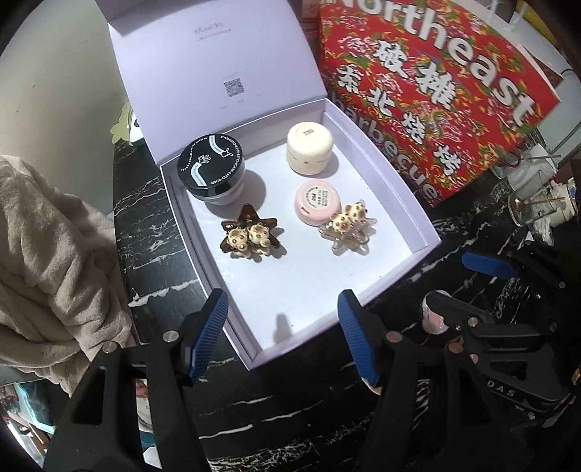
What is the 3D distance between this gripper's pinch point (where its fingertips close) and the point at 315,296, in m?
0.105

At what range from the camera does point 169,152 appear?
20.6 centimetres

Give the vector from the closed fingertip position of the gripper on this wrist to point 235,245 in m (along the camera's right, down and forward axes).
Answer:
(-0.044, -0.023, 0.071)

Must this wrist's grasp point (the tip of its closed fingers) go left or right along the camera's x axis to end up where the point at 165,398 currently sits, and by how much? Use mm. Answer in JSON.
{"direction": "left", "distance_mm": 33}

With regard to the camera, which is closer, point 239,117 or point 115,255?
point 239,117

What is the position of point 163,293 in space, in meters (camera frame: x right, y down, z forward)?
(-0.138, 0.070, 0.224)

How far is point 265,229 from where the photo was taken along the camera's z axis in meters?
0.206

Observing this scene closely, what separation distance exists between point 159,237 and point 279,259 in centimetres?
14.8

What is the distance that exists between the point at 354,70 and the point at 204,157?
201mm

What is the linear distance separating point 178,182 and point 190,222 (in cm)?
5.5

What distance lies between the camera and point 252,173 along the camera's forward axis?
0.880ft

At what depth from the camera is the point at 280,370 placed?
20.2 centimetres

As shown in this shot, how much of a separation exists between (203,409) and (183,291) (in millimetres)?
143

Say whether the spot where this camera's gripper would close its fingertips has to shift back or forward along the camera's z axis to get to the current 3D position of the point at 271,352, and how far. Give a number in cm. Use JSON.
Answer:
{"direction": "forward", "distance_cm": 4.8}

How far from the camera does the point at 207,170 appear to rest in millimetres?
193

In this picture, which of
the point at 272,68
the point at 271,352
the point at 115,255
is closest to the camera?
the point at 271,352

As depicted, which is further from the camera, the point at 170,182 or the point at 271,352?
the point at 170,182

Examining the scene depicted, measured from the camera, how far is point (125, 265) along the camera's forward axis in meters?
0.231

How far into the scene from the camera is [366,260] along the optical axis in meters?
0.238

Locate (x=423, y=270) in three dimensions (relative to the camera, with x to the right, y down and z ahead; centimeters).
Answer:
(17.5, 4.7, 23.8)

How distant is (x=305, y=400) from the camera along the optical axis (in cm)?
19.1

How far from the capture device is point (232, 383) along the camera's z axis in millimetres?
196

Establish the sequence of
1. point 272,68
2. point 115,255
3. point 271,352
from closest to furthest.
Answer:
point 271,352 < point 272,68 < point 115,255

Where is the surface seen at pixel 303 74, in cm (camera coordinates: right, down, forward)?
(2.4, -19.3, 22.2)

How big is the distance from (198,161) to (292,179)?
0.381 feet

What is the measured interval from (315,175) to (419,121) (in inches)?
5.69

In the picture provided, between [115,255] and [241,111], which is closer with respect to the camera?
[241,111]
